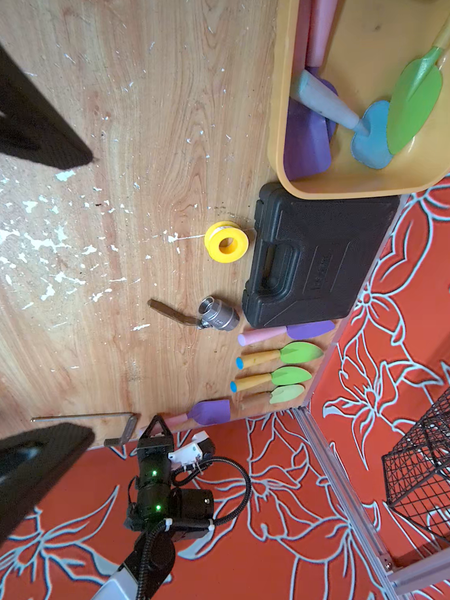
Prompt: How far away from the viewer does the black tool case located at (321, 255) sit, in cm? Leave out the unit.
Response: 39.3

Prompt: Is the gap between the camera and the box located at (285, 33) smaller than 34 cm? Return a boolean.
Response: True

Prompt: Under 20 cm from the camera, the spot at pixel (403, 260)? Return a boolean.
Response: False

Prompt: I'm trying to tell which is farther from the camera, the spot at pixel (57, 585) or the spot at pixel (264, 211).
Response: spot at pixel (57, 585)

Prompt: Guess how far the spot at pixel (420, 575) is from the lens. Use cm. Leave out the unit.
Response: 49.2

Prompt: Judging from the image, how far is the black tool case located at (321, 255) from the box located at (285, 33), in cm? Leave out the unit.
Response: 25.2

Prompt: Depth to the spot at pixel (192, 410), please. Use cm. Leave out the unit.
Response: 67.7

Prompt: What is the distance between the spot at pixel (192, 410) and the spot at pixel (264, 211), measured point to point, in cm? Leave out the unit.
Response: 52.5

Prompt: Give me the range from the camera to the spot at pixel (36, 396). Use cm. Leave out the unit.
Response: 51.4

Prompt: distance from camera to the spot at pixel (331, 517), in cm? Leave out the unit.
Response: 66.3

